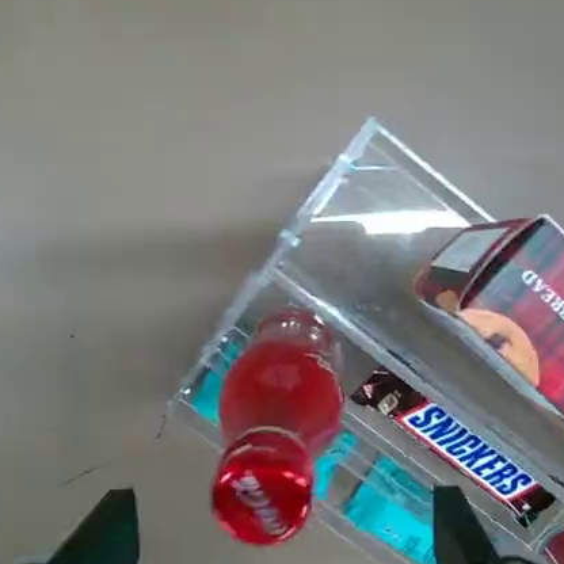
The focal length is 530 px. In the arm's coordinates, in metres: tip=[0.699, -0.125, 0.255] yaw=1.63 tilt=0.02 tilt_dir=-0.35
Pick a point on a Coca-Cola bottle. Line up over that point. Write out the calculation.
Coca-Cola bottle: pixel (273, 416)
Going straight down, the gripper lands at: (290, 491)
Gap right in the image ≈ -0.007 m
Gap up in the image ≈ 0.012 m
Image right, in the arm's axes = (cos(yaw), sin(yaw)) = (cos(1.63), sin(1.63)) = (-0.059, 0.998)
Image up, in the arm's axes = (-sin(yaw), cos(yaw)) = (-0.998, -0.059)
Move = gap right × image right + gap up × image up = -0.007 × (-0.059, 0.998) + 0.012 × (-0.998, -0.059) = (-0.012, -0.008) m
Target = tip + move = (0.699, -0.125) + (-0.012, -0.008) = (0.687, -0.133) m
Distance to move = √((-0.012)² + (-0.008)²) = 0.014 m
Lined up already (within 0.02 m)? 0.014 < 0.02, so yes
